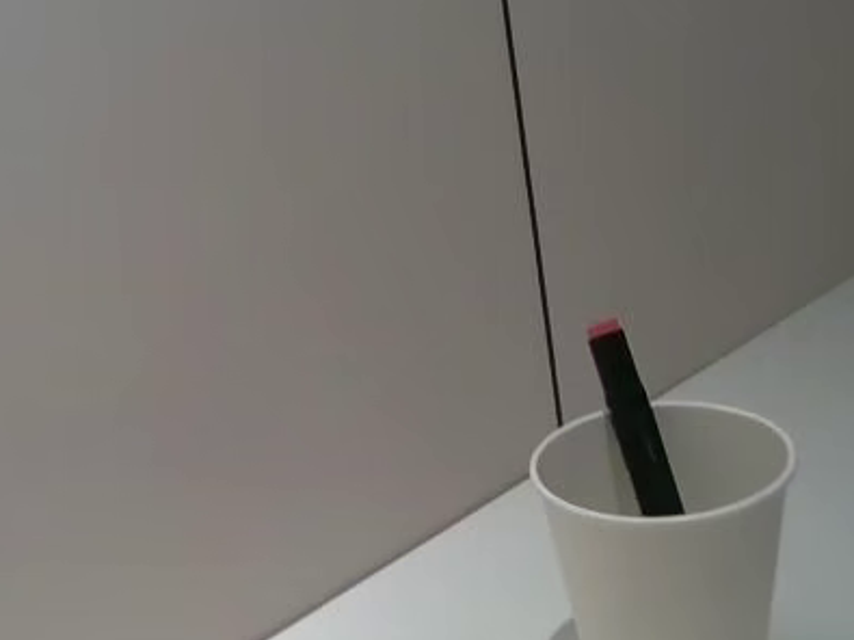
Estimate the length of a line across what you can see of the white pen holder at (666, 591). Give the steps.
True size ≈ 7.1 cm
Edges: (563, 574), (775, 574)
Size in the image = 775 - 563 = 212 px
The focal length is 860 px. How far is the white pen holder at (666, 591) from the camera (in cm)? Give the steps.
Distance = focal length * true size / size in the image = 860 * 7.1 / 212 = 28.8 cm
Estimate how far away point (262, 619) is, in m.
0.44
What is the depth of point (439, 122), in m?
0.45
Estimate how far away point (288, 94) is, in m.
0.40
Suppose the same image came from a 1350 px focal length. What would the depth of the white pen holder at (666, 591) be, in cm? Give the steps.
Distance = focal length * true size / size in the image = 1350 * 7.1 / 212 = 45.2 cm
